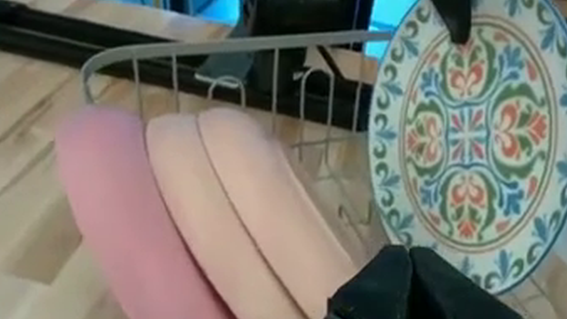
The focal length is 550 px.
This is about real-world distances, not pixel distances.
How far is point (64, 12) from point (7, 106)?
22.4 cm

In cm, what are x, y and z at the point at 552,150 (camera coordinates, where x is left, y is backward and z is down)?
(-15.2, -29.2, -0.5)

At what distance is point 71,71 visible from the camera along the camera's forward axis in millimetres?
678

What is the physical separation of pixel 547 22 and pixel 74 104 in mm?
501

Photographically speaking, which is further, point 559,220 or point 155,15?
point 155,15

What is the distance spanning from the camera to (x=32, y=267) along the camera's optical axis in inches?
17.39

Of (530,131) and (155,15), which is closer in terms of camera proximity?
(530,131)

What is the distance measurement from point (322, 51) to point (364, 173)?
15.8 centimetres

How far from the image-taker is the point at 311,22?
1.861ft

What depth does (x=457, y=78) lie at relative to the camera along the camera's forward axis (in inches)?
14.04

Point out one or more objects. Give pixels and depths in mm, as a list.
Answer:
- patterned plate [482,125]: 340 mm

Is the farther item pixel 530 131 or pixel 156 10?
pixel 156 10

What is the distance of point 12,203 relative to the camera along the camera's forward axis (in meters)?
0.495

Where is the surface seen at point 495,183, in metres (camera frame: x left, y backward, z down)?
(-0.134, -0.330, 0.015)

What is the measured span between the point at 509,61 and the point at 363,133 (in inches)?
12.67

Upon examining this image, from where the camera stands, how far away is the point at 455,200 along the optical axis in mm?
359

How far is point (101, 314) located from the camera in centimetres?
41.2

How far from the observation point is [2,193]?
50.3 centimetres
